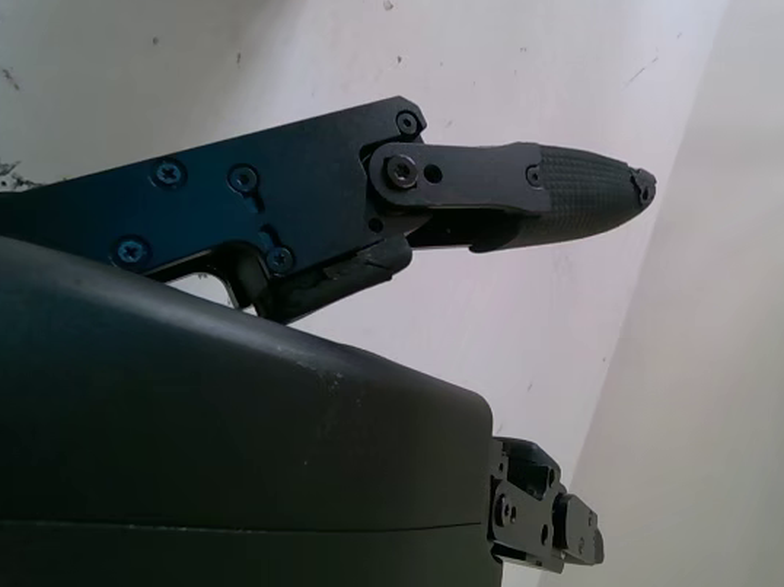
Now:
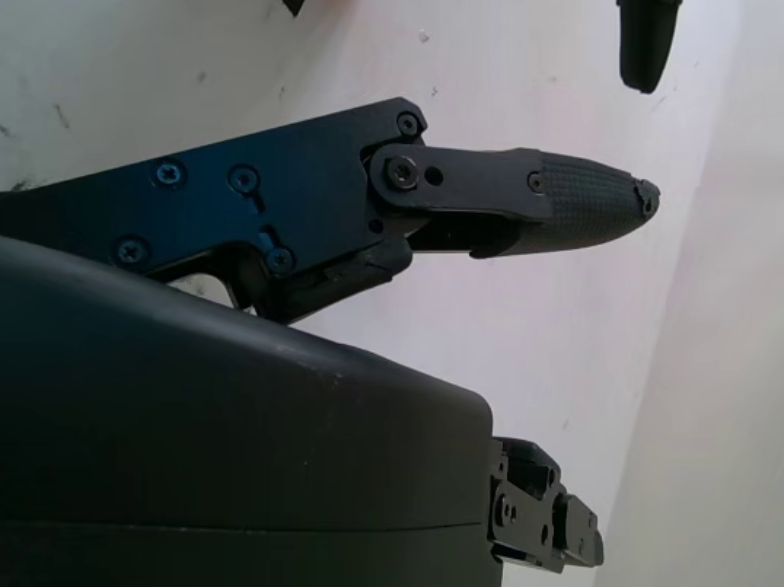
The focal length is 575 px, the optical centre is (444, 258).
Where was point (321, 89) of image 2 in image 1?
[279, 56]
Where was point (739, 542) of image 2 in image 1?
[700, 502]
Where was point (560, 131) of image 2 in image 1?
[531, 101]
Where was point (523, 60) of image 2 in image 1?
[494, 29]
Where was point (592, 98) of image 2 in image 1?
[566, 68]
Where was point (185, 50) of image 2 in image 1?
[137, 15]
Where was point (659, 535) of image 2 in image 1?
[625, 495]
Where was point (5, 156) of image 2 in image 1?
out of view
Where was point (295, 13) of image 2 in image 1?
out of view
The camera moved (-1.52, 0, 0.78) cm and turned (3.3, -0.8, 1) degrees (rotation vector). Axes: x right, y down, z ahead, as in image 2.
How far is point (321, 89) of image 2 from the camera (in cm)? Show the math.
In image 1: (279, 56)
Lens distortion: small
With the camera's turn undone = (279, 56) rotated by (-3.3, 0.8, -1) degrees = (287, 96)
Disparity in x = 287 - 321 = -34 px
Pixels from centre = 287 - 444 = -157 px
Depth = (focal length * move right - pixels from centre * move ahead) / disparity = (575 * (-1.52) - (-157) * 0.78) / (-34) = (-874 - (-122.46)) / (-34) = -751.54 / (-34) = 22.1 cm
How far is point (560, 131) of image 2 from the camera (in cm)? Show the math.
In image 1: (531, 101)
Lens distortion: small
With the camera's turn undone = (531, 101) rotated by (-3.3, 0.8, -1) degrees = (536, 134)
Disparity in x = 536 - 560 = -24 px
Pixels from centre = 536 - 444 = 92 px
Depth = (focal length * move right - pixels from centre * move ahead) / disparity = (575 * (-1.52) - 92 * 0.78) / (-24) = (-874 - 71.76) / (-24) = -945.76 / (-24) = 39.4 cm
